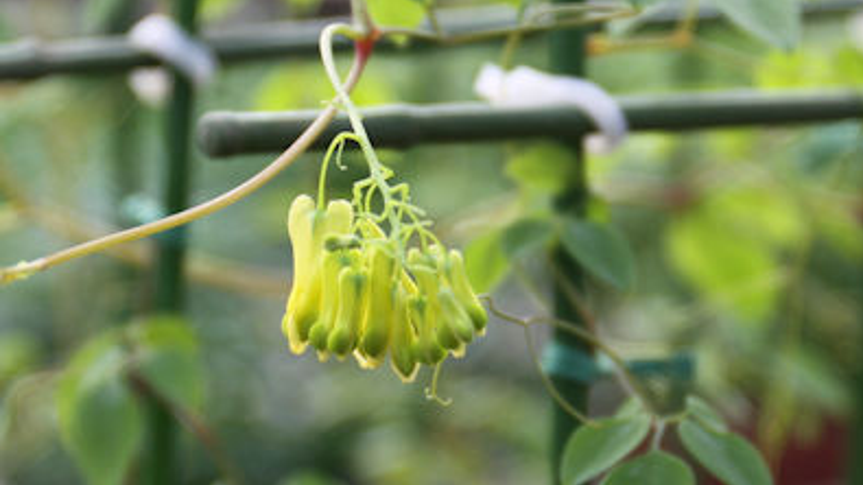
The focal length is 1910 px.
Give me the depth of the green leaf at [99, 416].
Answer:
571 mm from the camera.
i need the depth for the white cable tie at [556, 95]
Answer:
I'd estimate 518 mm.
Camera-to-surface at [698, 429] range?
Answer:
Close to 481 mm.
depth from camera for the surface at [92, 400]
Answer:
I'd say 574 mm.
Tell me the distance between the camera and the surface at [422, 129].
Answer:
Estimated at 487 mm.
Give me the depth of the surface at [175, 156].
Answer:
Looks like 603 mm.
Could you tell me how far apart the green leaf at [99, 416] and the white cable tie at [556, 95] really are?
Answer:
My estimate is 172 mm.
